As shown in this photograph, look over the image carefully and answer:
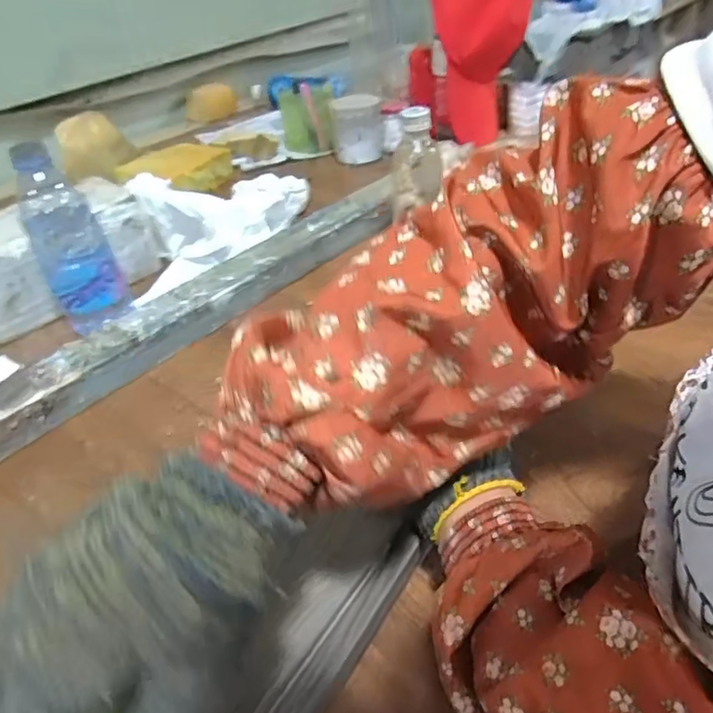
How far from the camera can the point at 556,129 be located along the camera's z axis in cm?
25.5

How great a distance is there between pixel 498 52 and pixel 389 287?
0.80 m

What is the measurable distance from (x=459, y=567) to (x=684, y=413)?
131 millimetres

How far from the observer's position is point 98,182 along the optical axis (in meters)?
0.72

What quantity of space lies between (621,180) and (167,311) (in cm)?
47.5

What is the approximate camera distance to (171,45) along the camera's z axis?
1.36 meters

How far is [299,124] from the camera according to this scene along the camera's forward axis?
1037 mm

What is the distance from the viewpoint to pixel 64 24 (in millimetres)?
1253

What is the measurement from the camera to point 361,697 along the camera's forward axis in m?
0.32

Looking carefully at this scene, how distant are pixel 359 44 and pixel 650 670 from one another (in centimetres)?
177.2

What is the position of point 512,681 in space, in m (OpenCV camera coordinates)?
(0.066, 0.137, 0.237)

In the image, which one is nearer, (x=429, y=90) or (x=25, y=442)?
(x=25, y=442)

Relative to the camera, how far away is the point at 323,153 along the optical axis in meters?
1.06

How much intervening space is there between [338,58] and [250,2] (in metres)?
0.37

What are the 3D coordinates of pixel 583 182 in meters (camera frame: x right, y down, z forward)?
(0.099, -0.076, 0.254)

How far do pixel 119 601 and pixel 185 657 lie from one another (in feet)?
0.10

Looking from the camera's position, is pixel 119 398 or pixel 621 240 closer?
pixel 621 240

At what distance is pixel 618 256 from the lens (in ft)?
0.77

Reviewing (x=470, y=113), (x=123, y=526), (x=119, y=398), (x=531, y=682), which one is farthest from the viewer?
(x=470, y=113)

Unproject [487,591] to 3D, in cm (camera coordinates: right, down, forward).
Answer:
(6.0, 10.8, 26.1)

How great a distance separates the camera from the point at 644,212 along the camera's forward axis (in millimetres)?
226

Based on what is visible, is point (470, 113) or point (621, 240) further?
point (470, 113)

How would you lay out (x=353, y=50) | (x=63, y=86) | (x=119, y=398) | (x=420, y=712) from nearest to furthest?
1. (x=420, y=712)
2. (x=119, y=398)
3. (x=63, y=86)
4. (x=353, y=50)
